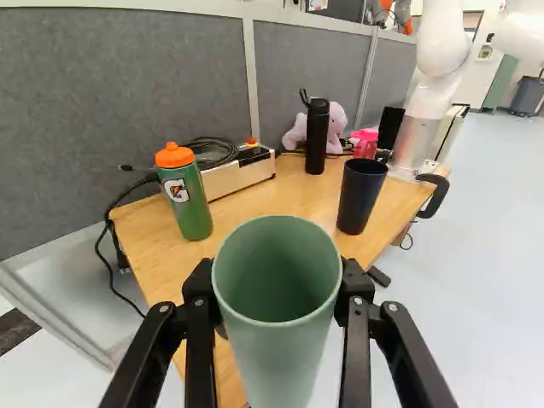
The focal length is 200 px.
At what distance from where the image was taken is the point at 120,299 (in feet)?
2.515

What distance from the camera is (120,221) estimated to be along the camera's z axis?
0.549 metres

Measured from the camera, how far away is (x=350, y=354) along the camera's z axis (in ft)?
0.295

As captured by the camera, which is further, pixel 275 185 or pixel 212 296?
pixel 275 185

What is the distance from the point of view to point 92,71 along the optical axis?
488 mm

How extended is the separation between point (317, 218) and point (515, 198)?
8.526 feet

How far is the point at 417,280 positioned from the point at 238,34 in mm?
1442

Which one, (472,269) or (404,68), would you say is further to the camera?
(404,68)

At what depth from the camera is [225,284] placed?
0.143 metres

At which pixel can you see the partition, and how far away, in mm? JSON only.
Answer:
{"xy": [128, 94], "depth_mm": 549}

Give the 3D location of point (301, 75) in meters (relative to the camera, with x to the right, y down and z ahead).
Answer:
(0.126, -0.549, 0.890)

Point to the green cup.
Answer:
(281, 362)

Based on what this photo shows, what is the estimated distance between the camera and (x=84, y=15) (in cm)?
44.2

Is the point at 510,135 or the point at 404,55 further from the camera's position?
the point at 510,135

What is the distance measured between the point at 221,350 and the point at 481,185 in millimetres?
2898

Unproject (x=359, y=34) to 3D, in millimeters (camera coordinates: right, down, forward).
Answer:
(448, -861, 1042)

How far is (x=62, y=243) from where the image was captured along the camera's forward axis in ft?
1.885

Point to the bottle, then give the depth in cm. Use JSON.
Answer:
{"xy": [193, 207], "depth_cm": 43.1}

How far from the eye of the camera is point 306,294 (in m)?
0.177

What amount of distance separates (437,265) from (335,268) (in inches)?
59.81

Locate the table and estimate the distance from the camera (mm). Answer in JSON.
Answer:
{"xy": [281, 191], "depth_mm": 665}

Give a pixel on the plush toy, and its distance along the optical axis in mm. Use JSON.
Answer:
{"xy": [340, 128], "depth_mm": 827}
